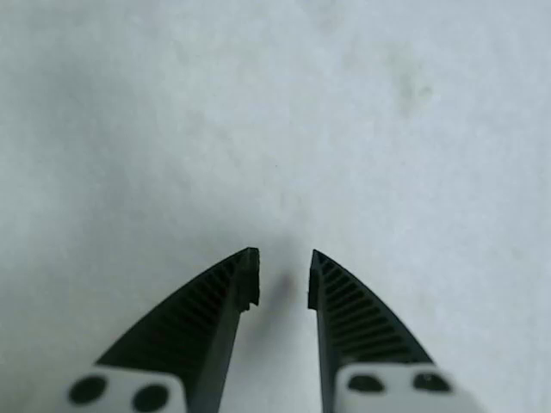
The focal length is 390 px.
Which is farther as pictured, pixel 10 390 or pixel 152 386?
pixel 10 390

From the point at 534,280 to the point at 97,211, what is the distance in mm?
155

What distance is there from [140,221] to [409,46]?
116mm

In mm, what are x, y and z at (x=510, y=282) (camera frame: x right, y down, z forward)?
(78, 26, 134)

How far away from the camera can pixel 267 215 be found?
0.138 meters

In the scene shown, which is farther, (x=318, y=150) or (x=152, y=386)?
(x=318, y=150)

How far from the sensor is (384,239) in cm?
13.7

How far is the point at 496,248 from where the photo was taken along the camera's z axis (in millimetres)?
135

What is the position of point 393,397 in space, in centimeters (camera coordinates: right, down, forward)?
(1.9, 3.3, 6.8)

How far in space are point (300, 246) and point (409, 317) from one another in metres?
0.045

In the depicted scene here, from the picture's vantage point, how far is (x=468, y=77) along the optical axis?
0.141 meters

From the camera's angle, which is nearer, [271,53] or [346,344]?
[346,344]

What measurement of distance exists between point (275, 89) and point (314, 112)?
0.017m

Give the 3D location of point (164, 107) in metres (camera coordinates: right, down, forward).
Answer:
(-0.043, -0.036, 0.142)

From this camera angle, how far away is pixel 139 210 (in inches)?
5.48

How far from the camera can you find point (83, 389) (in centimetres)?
7.0

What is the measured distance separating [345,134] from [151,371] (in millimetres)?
99

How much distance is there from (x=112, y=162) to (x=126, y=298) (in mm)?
49

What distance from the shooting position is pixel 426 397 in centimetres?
6.8

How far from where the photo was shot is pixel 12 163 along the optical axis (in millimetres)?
141

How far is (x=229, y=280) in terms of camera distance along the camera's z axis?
0.363 ft
